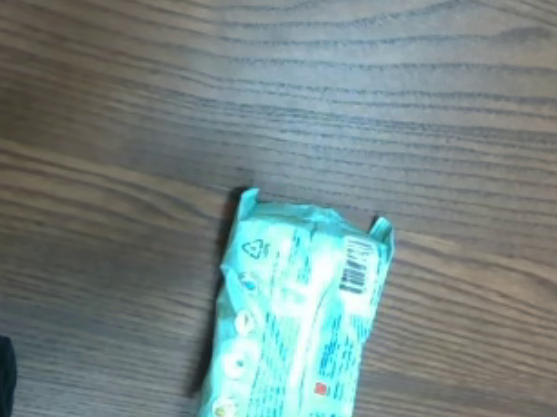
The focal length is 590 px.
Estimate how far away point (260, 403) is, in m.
0.262
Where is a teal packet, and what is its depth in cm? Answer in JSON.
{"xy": [305, 261], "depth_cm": 26.8}
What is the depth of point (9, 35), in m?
0.260
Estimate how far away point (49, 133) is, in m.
0.266
